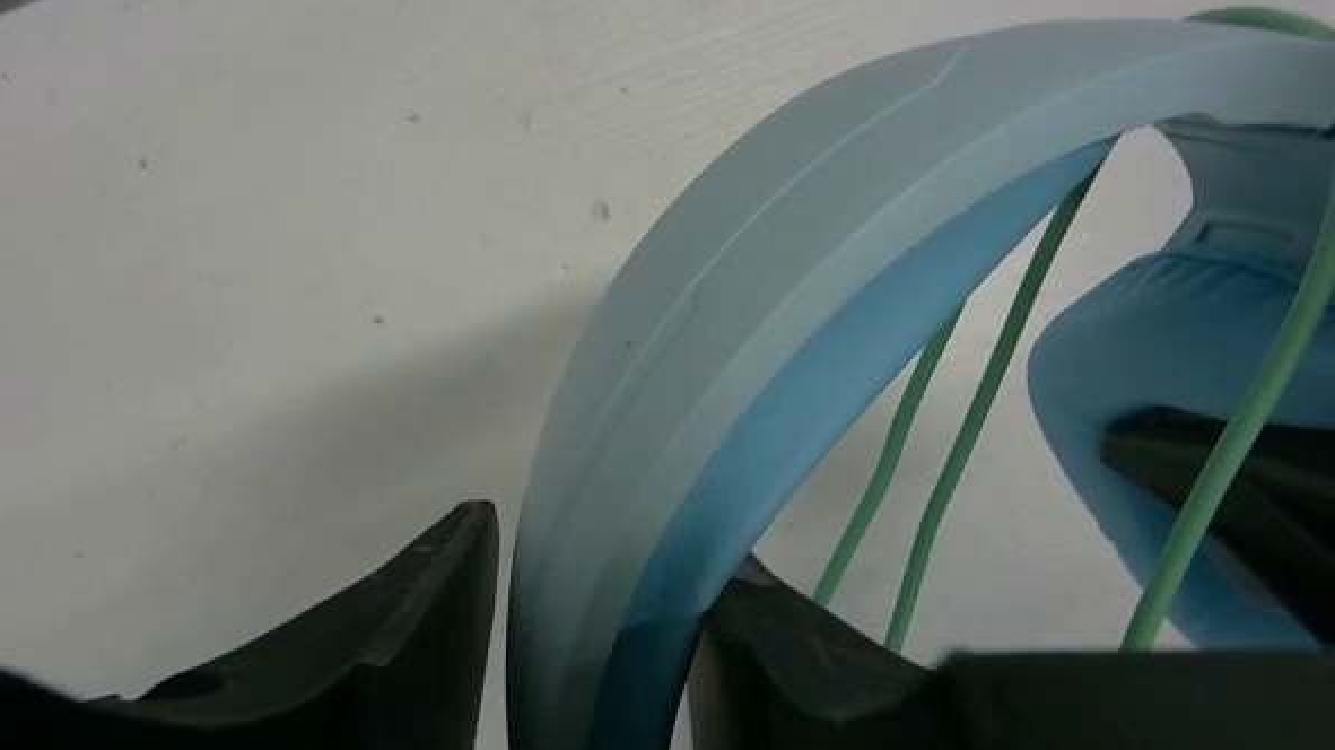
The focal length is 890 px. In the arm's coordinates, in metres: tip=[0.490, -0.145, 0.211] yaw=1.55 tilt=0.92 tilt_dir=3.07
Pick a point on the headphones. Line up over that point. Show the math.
Headphones: pixel (825, 249)
Going straight down, the gripper lands at: (583, 522)
Offset right in the image ≈ 0.025 m
Offset up in the image ≈ 0.034 m
Image right, in the arm's axes = (cos(yaw), sin(yaw)) = (cos(1.55), sin(1.55)) = (0.021, 1.000)
Image up, in the arm's axes = (-sin(yaw), cos(yaw)) = (-1.000, 0.021)
Move = offset right · image right + offset up · image up = 0.025 · (0.021, 1.000) + 0.034 · (-1.000, 0.021) = (-0.033, 0.026) m
New position = tip + move = (0.490, -0.145) + (-0.033, 0.026) = (0.457, -0.119) m
Length of the move = √((-0.033)² + 0.026²) = 0.042 m
Lined up already (within 0.02 m)? 0.042 ≥ 0.02, so no
